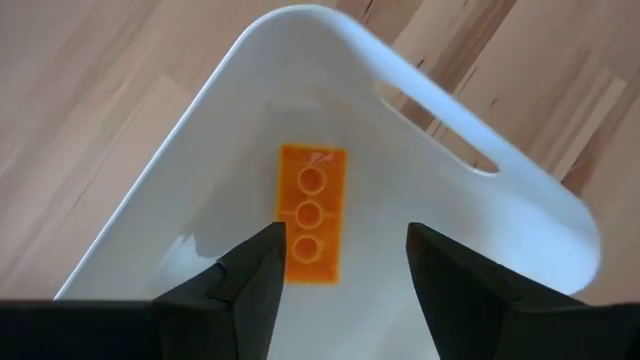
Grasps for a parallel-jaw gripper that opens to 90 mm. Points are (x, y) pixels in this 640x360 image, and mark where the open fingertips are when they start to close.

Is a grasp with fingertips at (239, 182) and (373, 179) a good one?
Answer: No

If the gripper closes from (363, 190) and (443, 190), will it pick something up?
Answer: No

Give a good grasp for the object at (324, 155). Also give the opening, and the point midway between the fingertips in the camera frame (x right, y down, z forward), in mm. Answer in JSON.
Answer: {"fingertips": [[256, 207], [353, 211]], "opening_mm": 51, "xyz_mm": [-9, 14, 171]}

